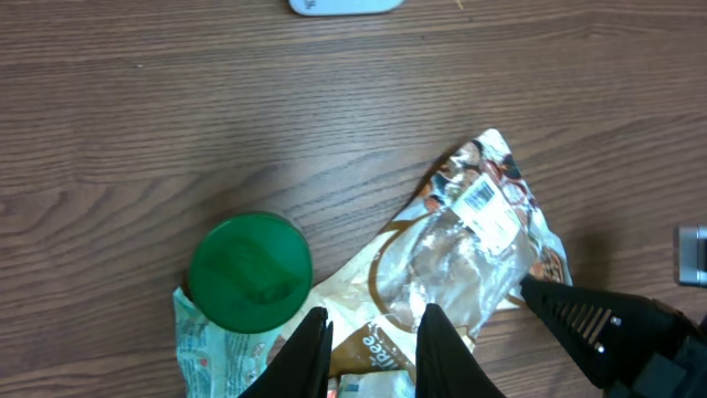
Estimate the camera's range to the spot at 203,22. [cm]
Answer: The spot at 203,22 sits about 26.9 centimetres away.
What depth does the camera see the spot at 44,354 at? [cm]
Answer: I'd say 25.2 centimetres.
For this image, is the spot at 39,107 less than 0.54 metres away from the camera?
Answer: yes
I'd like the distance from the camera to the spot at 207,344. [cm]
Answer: Depth: 24.0 centimetres.
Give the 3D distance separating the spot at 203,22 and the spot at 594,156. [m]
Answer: My estimate is 0.353 metres.
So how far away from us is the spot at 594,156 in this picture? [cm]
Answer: I'd say 32.8 centimetres.
